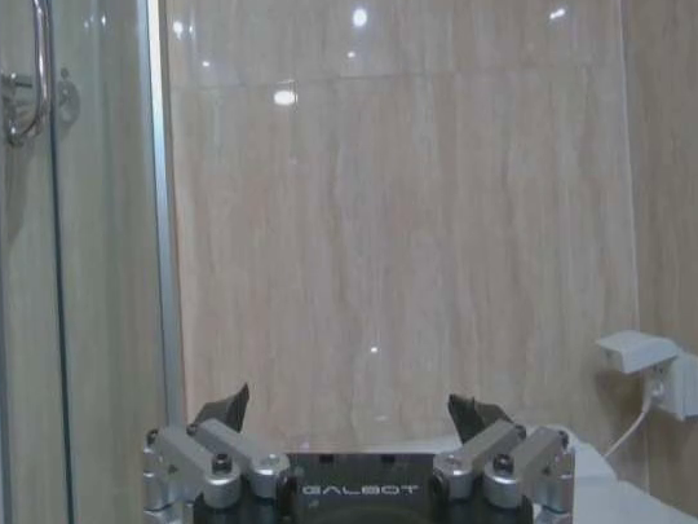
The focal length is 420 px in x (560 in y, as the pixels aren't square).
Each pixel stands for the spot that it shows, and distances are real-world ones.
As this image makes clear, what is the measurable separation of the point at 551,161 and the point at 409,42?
1.267ft

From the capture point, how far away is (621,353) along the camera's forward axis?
86.4cm

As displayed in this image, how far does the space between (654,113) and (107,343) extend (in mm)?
1139

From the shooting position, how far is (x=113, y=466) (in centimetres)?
59.9

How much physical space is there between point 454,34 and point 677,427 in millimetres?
800

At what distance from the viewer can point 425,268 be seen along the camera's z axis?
937 millimetres

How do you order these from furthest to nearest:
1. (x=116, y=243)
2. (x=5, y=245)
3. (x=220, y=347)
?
(x=220, y=347), (x=116, y=243), (x=5, y=245)

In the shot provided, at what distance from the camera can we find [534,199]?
38.29 inches

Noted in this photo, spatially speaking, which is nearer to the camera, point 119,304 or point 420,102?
point 119,304

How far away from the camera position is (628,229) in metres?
0.975

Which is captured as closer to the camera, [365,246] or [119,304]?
[119,304]

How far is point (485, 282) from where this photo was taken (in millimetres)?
945

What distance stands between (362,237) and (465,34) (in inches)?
17.12

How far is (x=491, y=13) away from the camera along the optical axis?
1000 mm

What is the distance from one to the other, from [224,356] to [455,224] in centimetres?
55.0

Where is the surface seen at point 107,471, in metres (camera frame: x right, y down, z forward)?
(-0.348, 0.226, 0.582)

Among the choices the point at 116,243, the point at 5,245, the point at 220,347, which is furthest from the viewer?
the point at 220,347

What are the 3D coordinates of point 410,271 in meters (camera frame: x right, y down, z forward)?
(0.131, 0.015, 0.933)

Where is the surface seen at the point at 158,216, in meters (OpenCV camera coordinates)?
(-0.388, -0.069, 0.834)

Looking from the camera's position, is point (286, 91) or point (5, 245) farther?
point (286, 91)

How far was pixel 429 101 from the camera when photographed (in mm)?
973

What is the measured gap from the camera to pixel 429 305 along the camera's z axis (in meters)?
0.928

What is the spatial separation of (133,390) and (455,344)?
0.640 metres
